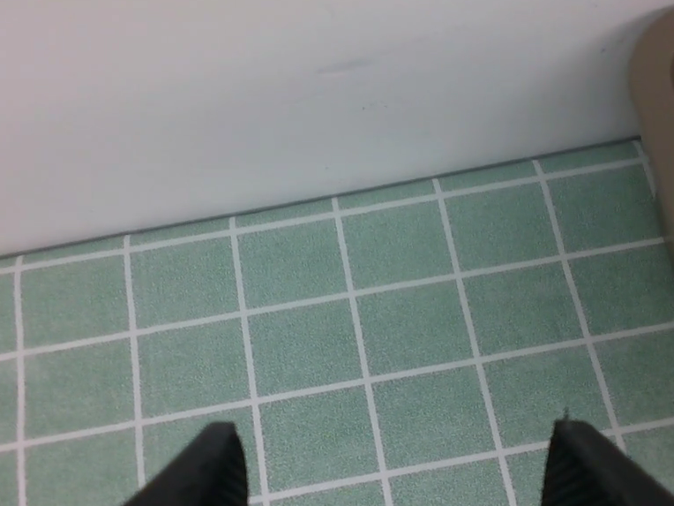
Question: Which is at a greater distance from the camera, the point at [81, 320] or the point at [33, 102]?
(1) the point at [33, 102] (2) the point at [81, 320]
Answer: (2) the point at [81, 320]

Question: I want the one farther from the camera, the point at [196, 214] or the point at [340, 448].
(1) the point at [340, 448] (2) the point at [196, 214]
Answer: (2) the point at [196, 214]

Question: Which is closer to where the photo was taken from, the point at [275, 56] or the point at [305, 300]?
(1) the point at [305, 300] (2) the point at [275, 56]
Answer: (2) the point at [275, 56]

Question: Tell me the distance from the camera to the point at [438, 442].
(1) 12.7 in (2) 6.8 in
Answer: (1) 12.7 in

